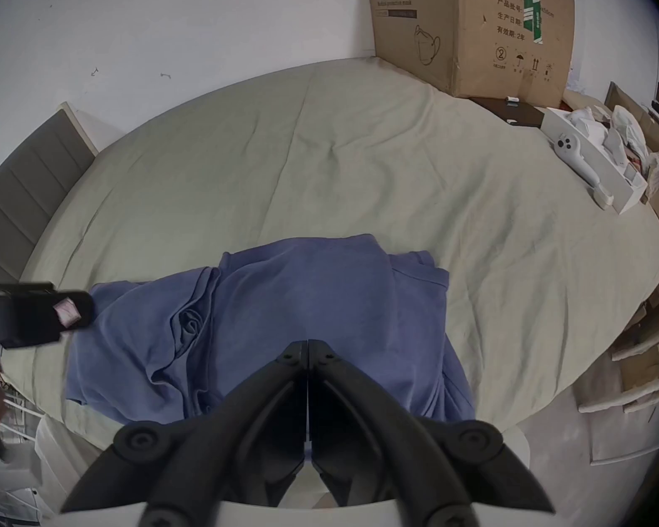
If you stretched a string from the point at 262,43 straight to the point at 471,109, how long would it be?
1: 83.9 cm
2: 170.4 cm
1
Could you estimate how far the point at 268,379 is from the camera?
1: 13.9 cm
2: 25.6 cm
3: 4.1 cm
4: 7.6 cm
4
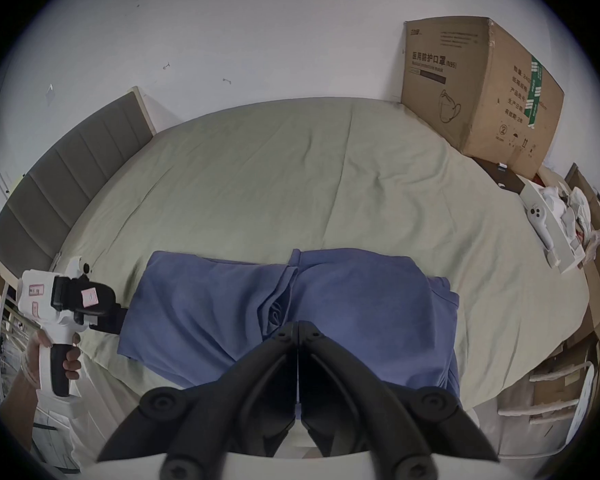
If you stretched a string from the point at 394,99 straight to the point at 248,218, how long would it be?
1: 214.3 cm
2: 877.6 cm
3: 105.9 cm
4: 433.7 cm
3
Could you estimate how far the point at 330,232 is from the camera?
1: 14.5 cm
2: 27.7 cm
2
